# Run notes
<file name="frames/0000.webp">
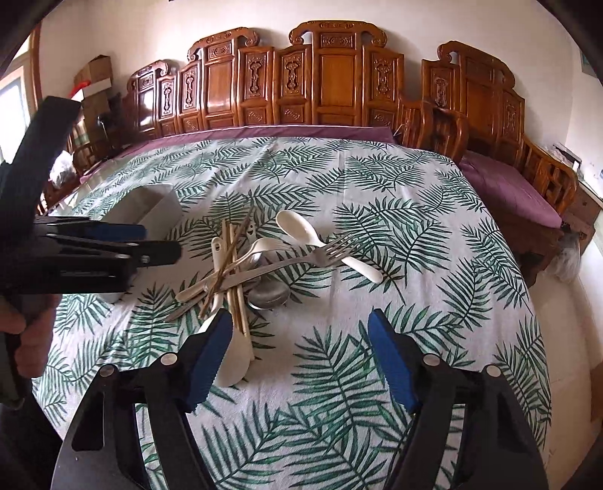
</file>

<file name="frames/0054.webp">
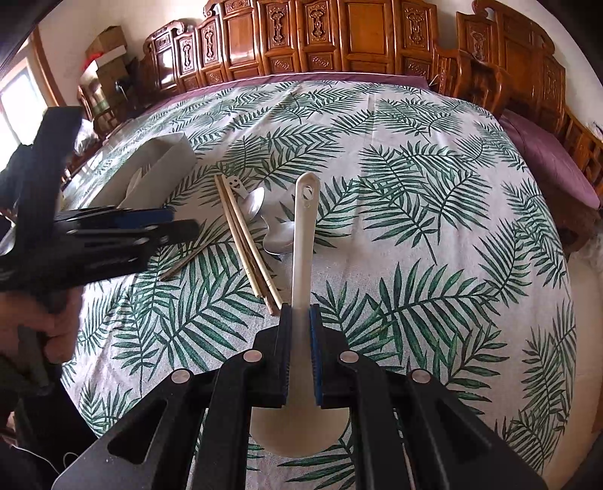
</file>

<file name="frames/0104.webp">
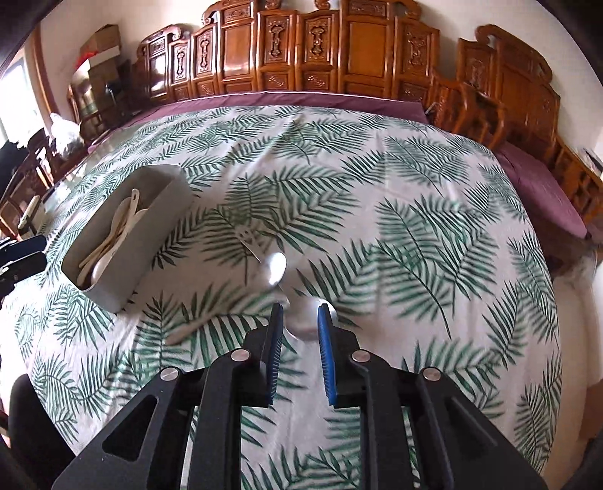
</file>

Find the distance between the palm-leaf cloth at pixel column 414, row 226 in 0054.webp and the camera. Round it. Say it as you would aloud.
Twenty centimetres.
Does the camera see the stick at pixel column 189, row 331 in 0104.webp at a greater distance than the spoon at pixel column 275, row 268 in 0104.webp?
No.
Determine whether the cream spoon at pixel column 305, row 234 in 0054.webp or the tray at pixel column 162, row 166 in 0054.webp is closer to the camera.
The cream spoon.
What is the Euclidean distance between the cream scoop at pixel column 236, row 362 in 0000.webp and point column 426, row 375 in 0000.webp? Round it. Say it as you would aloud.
Fifteen centimetres.
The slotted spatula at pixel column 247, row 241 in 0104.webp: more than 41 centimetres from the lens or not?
No.
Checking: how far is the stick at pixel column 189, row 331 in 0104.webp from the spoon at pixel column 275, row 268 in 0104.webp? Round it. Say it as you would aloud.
Eleven centimetres.
